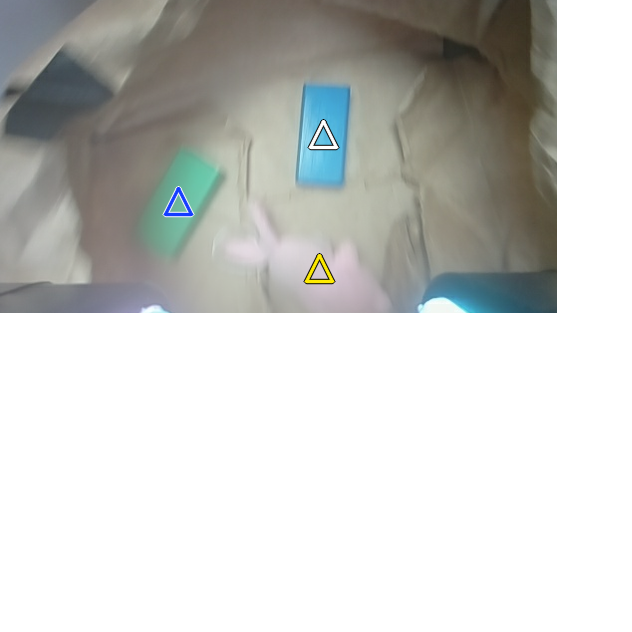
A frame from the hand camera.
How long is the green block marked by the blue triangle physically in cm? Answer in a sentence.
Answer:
The span of the green block marked by the blue triangle along its longest direction is 6.8 centimeters.
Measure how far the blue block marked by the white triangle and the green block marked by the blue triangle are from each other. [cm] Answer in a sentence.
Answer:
Between the blue block marked by the white triangle and the green block marked by the blue triangle, the distance is 9.8 centimeters.
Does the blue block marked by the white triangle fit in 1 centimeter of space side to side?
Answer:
nope
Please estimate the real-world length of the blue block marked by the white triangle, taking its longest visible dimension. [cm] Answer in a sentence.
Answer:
From one end to the other, the blue block marked by the white triangle is roughly 6.4 centimeters.
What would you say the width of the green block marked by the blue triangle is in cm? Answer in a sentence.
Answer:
Measured across, the green block marked by the blue triangle comes to 3.2 centimeters.
